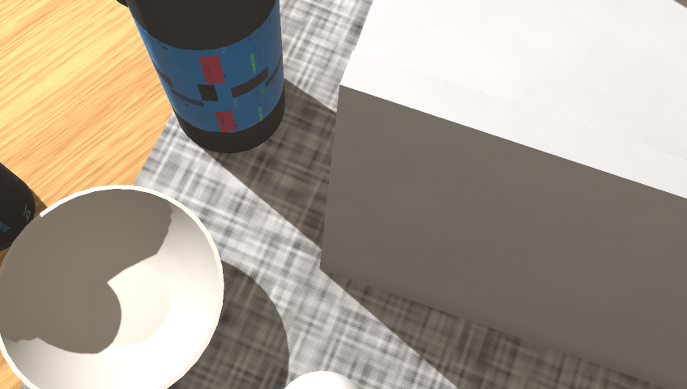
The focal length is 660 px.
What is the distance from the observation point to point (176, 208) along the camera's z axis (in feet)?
1.474

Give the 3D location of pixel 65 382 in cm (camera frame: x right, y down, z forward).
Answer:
(-18.1, 12.2, 42.5)

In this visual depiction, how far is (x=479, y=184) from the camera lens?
250mm

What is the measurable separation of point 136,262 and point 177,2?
0.223m

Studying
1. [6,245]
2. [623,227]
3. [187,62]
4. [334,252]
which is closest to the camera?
[623,227]

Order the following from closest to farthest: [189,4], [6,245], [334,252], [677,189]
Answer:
[677,189] → [189,4] → [334,252] → [6,245]

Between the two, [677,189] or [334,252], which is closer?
[677,189]

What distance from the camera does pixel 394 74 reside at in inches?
8.48

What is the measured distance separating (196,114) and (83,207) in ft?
0.334

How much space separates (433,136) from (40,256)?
1.099 feet

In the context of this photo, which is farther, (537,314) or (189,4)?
(537,314)

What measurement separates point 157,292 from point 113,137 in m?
0.132

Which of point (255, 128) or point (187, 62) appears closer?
point (187, 62)

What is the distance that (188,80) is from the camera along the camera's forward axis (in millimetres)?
404

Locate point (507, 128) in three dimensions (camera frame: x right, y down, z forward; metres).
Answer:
(0.053, -0.021, 0.211)

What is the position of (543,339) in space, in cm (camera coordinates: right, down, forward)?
(14.0, 10.2, 46.1)

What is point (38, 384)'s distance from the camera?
1.338 ft

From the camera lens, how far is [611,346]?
1.365 ft

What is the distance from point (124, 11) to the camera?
55.1 cm

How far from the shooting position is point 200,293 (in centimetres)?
46.0

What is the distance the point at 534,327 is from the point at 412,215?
0.176 m

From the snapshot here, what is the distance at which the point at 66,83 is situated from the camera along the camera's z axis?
1.730 ft
